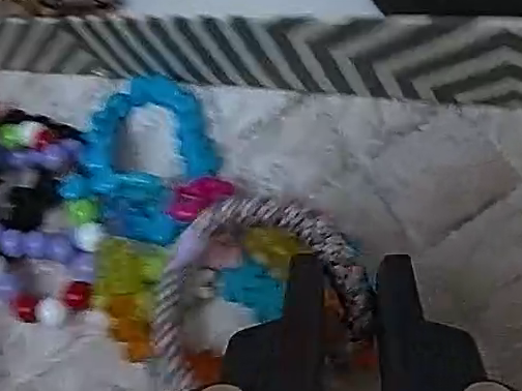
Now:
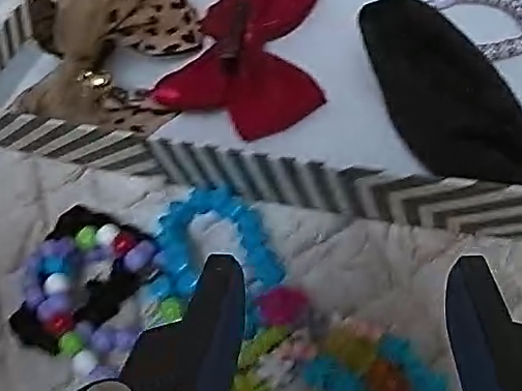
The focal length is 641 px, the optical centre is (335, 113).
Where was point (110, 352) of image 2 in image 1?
[24, 258]
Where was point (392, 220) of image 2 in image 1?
[350, 91]
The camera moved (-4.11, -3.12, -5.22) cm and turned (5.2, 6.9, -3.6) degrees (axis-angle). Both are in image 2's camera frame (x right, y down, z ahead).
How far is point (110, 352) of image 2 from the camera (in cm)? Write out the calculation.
In image 1: (24, 258)
Lens distortion: too large to triangulate
Estimated depth ≈ 21.9 cm
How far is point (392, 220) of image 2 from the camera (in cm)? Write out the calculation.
In image 1: (350, 91)
Lens distortion: small
Without the rotation = (350, 91) rotated by (-5.2, -6.9, 3.6) degrees = (272, 148)
Disparity in x = 272 − 392 = -120 px
Pixels from centre = 272 − 335 = -63 px
Depth = (focal length × move right − pixels from centre × move ahead) ÷ disparity = (641 × (-4.11) − (-63) × (-5.22)) ÷ (-120) = (-2634.51 − 328.86) ÷ (-120) = -2963.37 ÷ (-120) = 24.7 cm
